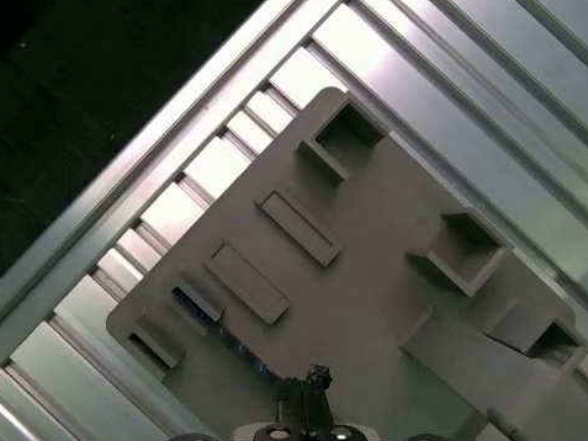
Depth comparison between the spot at pixel (x=109, y=30) and the spot at pixel (x=98, y=368): which is farther?
the spot at pixel (x=109, y=30)

i need the depth for the grey tray at (x=369, y=271)
[centimetres]
30.5 cm

Estimate the camera's range to the blue memory stick at (x=240, y=343). [centimetres]
29.6 cm

Report the depth value at the spot at pixel (x=196, y=267). [centimetres]
29.7 cm

What depth does the camera see the spot at pixel (x=363, y=44) at, in centimetres?
31.3 cm

How far is the spot at pixel (x=490, y=89) from where the picture was taken, in centimetres?
31.9 cm

is the spot at pixel (x=367, y=68) closer than 10 cm to the camera
no

Depth of the spot at pixel (x=529, y=63) from the viewer, in centimetres?
31.9 cm

